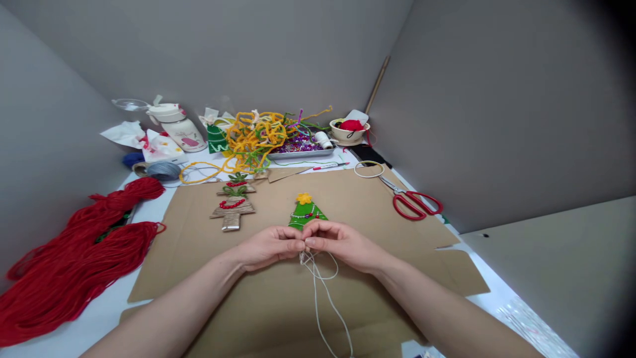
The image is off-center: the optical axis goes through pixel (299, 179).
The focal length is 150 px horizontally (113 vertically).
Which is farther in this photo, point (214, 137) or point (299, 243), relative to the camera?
point (214, 137)

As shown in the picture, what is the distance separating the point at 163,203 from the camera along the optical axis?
0.375 meters

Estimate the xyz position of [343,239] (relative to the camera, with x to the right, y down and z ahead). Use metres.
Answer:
(0.066, 0.119, 0.230)

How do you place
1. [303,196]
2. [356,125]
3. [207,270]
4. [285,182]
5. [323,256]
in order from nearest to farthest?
1. [207,270]
2. [323,256]
3. [303,196]
4. [285,182]
5. [356,125]

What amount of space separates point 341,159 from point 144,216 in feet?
1.812

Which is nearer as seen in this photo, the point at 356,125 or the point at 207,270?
the point at 207,270

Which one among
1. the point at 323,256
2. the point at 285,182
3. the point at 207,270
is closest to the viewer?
the point at 207,270

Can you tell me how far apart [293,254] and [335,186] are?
9.45 inches

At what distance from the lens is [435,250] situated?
12.09 inches

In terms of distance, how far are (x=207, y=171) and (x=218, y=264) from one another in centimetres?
34.2

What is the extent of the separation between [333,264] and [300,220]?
11.7cm

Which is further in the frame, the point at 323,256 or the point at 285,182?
the point at 285,182

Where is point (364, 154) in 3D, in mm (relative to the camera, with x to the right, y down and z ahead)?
(224, -114, 534)

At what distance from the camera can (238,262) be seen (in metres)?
0.224

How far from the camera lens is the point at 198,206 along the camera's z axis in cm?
36.2

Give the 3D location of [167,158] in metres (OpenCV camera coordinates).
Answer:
(-0.387, -0.083, 0.453)

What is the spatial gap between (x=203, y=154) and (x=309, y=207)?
0.430 meters

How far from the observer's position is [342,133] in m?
0.521

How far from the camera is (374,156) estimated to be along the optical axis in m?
0.519

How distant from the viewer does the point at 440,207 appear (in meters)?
0.354

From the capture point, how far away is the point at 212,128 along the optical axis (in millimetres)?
443

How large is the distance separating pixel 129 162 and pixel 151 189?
158 mm

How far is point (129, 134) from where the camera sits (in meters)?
0.436
